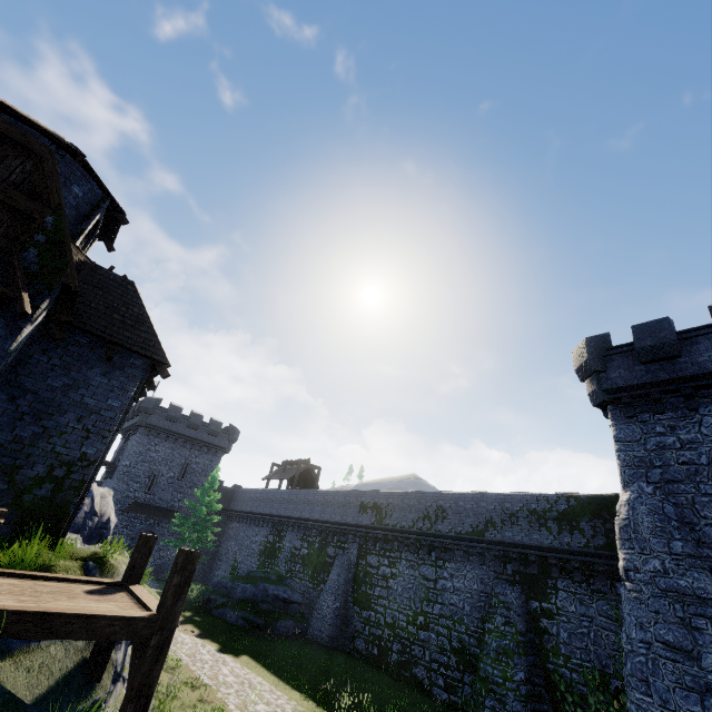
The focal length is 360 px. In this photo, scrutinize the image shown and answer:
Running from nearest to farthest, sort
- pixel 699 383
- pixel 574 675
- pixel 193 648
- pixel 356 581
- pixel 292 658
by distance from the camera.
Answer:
pixel 699 383, pixel 574 675, pixel 193 648, pixel 292 658, pixel 356 581

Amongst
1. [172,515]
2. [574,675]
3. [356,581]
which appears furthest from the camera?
[172,515]

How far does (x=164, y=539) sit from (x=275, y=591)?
19.0 metres

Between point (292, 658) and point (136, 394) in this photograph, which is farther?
point (292, 658)

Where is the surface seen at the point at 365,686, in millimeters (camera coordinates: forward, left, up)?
(17828, -474, -16575)

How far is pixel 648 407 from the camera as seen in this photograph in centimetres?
1514

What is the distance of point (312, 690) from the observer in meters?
16.2

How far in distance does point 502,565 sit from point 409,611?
274 inches

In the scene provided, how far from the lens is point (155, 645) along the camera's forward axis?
5.91m

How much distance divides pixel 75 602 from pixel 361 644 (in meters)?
23.5

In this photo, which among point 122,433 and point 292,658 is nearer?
point 292,658

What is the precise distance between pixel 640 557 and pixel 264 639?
21.7 meters

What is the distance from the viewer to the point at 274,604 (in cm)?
2616

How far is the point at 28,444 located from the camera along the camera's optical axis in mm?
9633

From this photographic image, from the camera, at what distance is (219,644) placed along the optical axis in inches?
784

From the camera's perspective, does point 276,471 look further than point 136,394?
Yes

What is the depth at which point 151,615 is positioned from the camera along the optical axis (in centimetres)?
605

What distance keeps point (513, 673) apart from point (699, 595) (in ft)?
28.8

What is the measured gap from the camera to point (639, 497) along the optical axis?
45.4 ft

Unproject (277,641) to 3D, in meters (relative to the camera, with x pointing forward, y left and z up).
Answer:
(22.73, 5.01, -18.22)

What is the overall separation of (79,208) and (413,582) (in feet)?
85.6

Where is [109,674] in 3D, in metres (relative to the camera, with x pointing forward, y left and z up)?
(7.80, 5.40, -6.98)

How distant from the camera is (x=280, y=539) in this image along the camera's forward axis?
3519cm
